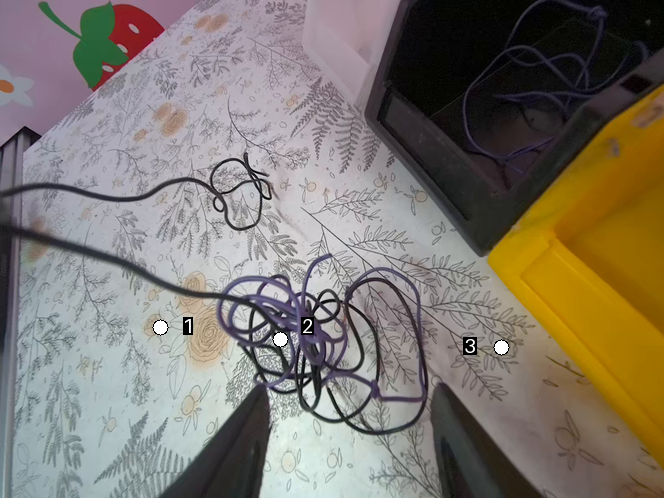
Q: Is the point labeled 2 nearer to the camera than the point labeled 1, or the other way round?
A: The point labeled 2.
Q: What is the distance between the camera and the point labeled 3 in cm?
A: 13.8 centimeters.
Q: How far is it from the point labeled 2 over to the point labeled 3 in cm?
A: 13.0 centimeters.
